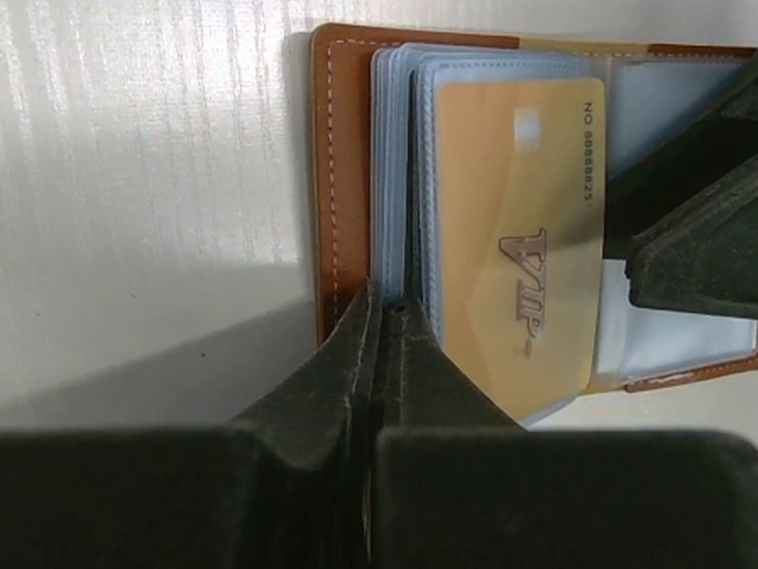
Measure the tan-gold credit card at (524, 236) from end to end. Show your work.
True size ≈ 8.4 cm
Endpoints: (519, 82), (530, 414)
Apparent size = √((530 - 519)² + (414 - 82)²) = 332 px
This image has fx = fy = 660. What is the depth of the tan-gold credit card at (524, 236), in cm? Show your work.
Depth = focal length · true size / apparent size = 660 · 8.4 / 332 = 16.7 cm
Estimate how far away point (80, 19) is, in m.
0.116
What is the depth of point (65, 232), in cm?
11.7
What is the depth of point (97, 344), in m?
0.121
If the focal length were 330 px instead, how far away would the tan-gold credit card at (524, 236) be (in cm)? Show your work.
Depth = focal length · true size / apparent size = 330 · 8.4 / 332 = 8.3 cm
